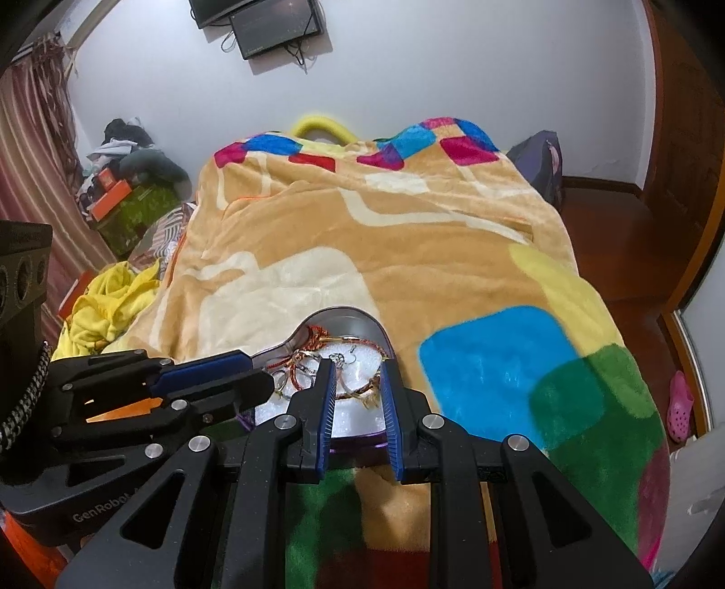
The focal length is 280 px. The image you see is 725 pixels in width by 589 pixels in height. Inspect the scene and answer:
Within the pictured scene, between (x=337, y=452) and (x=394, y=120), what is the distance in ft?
4.715

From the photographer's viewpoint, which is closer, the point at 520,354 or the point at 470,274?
the point at 520,354

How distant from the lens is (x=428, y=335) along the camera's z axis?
0.612 feet

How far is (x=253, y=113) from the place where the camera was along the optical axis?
1.173m

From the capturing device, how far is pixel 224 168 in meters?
0.559

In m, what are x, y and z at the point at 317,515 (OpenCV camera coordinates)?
(-0.019, 0.115, 0.116)

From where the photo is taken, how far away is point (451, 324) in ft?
0.614

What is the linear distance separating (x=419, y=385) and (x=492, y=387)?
45mm

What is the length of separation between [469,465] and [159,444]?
0.097 meters

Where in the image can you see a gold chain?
(363, 393)

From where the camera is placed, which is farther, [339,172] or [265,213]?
[339,172]

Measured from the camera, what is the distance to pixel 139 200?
121.9 centimetres

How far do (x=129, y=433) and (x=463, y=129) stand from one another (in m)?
0.744

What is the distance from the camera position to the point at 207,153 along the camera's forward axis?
134.5 centimetres

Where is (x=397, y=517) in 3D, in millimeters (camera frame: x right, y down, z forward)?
(21, 106, 105)

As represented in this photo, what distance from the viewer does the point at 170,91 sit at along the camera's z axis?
1.006 meters

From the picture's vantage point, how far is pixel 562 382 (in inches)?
5.24

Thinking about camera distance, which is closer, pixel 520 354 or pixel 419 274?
pixel 520 354
